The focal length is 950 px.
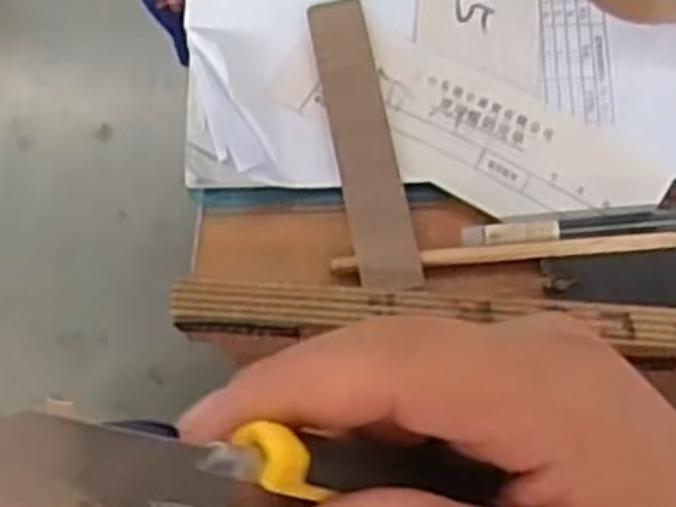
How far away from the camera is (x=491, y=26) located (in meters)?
0.47

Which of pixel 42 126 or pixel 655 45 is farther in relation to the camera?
pixel 42 126

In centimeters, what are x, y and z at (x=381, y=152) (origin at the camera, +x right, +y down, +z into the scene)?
(2.1, -4.8, 45.2)

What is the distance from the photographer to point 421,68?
46.5cm

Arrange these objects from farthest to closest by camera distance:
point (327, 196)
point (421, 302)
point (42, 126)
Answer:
point (42, 126) > point (327, 196) > point (421, 302)

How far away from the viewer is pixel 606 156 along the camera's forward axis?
1.468 ft

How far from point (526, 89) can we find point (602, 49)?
46 millimetres

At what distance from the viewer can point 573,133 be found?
0.45 meters

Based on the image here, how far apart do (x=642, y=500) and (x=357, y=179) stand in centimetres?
27.3

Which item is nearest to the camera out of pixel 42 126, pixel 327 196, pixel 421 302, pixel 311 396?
pixel 311 396

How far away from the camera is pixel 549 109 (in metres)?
0.45

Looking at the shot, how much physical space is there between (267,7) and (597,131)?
175mm

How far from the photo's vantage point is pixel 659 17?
0.47 metres

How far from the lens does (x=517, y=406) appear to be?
0.18 meters

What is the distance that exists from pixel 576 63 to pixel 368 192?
124 millimetres

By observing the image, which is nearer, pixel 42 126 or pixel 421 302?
pixel 421 302

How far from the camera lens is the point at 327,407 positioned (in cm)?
17.9

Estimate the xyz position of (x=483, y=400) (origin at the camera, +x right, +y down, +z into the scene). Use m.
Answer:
(0.028, 0.028, 0.181)

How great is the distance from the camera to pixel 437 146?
1.479 ft

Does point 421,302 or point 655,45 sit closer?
point 421,302

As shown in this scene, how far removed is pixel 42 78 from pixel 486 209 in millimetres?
1388

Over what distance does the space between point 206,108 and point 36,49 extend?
4.372ft

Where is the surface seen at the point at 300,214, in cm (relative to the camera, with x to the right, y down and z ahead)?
(-1.8, -1.9, 45.4)
